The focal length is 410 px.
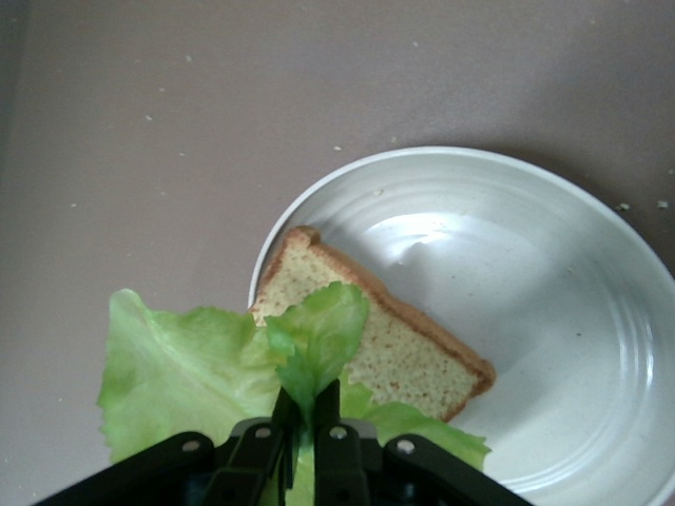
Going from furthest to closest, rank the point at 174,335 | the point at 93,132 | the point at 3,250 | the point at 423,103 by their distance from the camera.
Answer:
the point at 3,250 > the point at 93,132 > the point at 423,103 > the point at 174,335

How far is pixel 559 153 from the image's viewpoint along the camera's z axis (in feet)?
0.543

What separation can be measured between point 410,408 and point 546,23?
6.21 inches

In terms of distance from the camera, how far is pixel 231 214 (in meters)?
0.250

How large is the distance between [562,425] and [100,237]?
0.328m

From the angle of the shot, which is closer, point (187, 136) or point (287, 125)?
point (287, 125)

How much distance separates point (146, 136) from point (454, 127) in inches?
7.84

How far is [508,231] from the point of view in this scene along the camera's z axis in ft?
0.575

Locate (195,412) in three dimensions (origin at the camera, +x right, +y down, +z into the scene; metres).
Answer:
(-0.054, 0.059, 0.152)

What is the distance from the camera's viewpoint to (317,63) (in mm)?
203

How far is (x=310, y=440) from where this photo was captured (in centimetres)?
13.3

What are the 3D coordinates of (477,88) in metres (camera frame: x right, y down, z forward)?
(0.059, -0.071, 0.174)

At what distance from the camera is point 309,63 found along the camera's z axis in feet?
0.672

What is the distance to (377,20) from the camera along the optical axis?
18.5 cm

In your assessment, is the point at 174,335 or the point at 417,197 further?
the point at 417,197

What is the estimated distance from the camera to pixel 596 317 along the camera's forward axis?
16.8cm

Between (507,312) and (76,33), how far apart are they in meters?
0.322

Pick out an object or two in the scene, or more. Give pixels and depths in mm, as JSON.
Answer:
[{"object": "green lettuce leaf", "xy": [179, 369], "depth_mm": 157}, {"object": "beige plate", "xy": [548, 316], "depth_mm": 178}]
